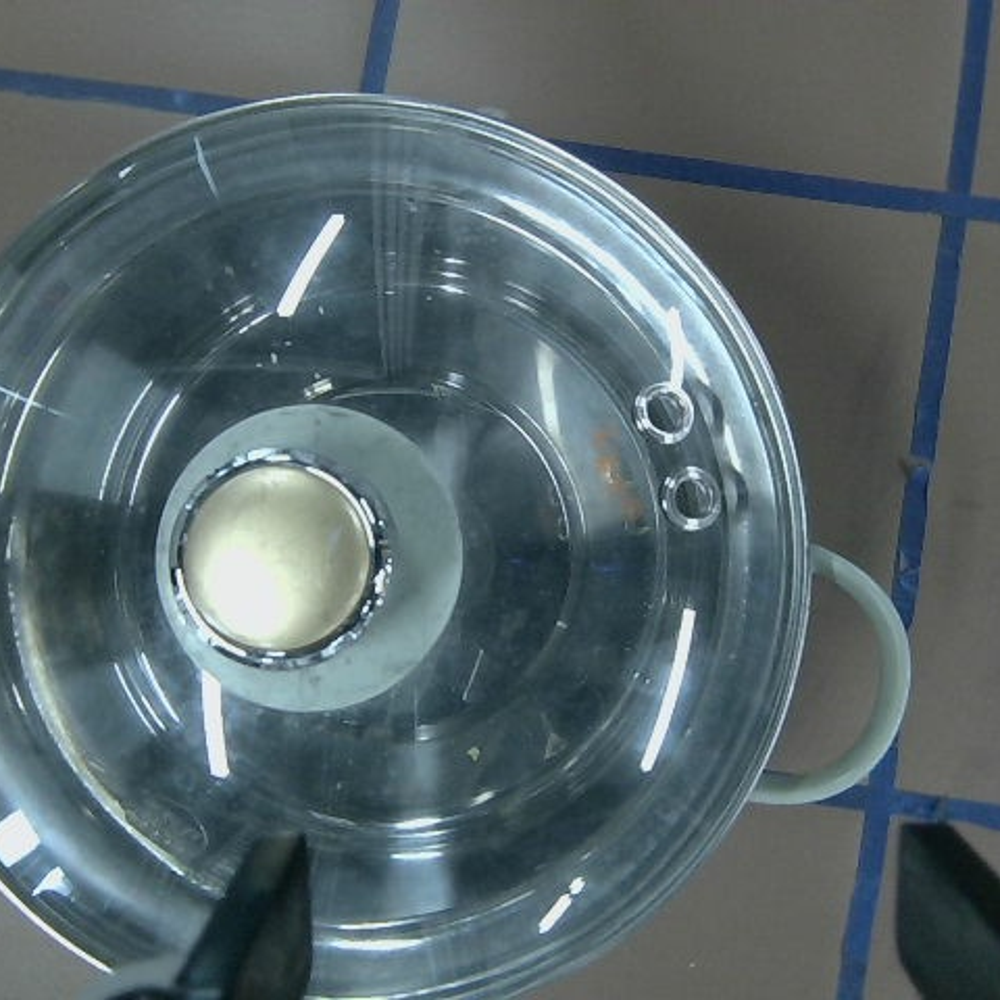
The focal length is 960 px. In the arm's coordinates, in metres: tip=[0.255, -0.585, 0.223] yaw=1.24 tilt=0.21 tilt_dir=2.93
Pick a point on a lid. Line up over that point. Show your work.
Lid: pixel (342, 488)
Going straight down, the gripper lands at: (578, 732)
Offset right in the image ≈ -0.049 m
Offset up in the image ≈ 0.066 m
Image right, in the arm's axes = (cos(yaw), sin(yaw)) = (cos(1.24), sin(1.24)) = (0.325, 0.946)
Image up, in the arm's axes = (-sin(yaw), cos(yaw)) = (-0.946, 0.325)
Move = offset right · image right + offset up · image up = -0.049 · (0.325, 0.946) + 0.066 · (-0.946, 0.325) = (-0.078, -0.025) m
Goal = tip + move = (0.255, -0.585) + (-0.078, -0.025) = (0.177, -0.610) m
Length of the move = √((-0.078)² + (-0.025)²) = 0.082 m
Lined up before moving (within 0.02 m)? 0.082 ≥ 0.02, so no
